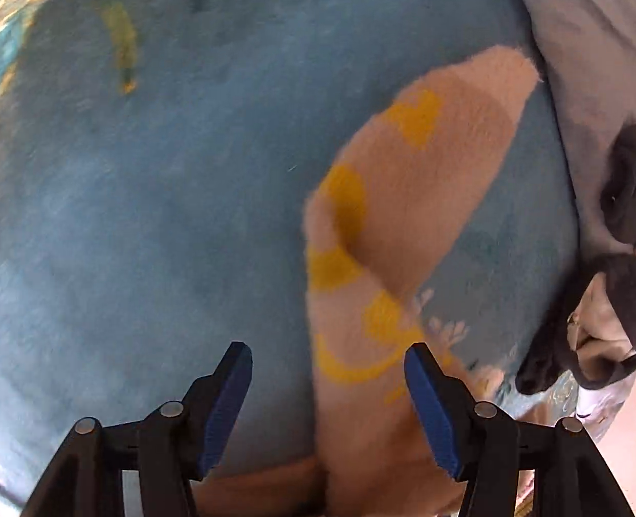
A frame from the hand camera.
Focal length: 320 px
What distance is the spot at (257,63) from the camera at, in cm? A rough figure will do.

Roughly 12 centimetres.

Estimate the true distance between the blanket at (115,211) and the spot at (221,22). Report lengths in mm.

Roughly 96 millimetres.

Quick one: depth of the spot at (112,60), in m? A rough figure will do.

Roughly 0.10 metres.

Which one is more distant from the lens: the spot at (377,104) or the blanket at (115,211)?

The spot at (377,104).

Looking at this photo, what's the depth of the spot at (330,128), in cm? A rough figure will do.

Roughly 14 centimetres.

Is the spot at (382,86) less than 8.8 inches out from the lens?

Yes.

